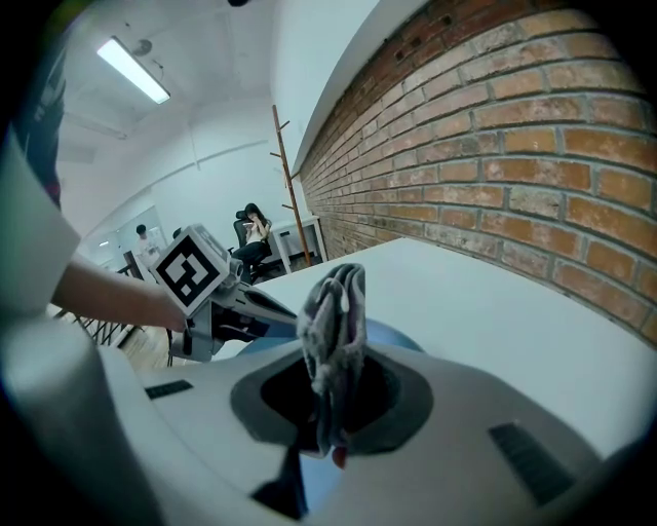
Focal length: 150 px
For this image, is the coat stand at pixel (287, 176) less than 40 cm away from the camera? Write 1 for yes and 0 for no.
0
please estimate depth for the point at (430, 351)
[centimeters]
16.8
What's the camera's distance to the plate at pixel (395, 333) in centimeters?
16.8
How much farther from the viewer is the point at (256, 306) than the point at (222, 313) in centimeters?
2.6
